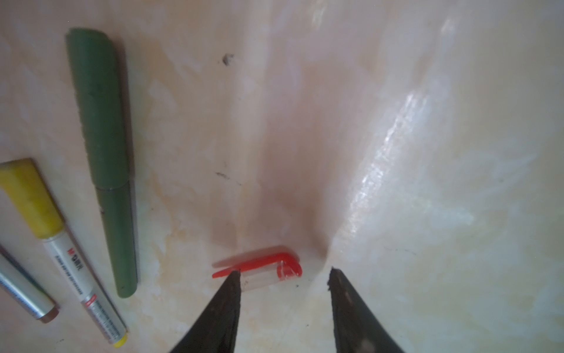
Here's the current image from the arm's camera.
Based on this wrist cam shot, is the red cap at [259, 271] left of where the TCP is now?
Yes
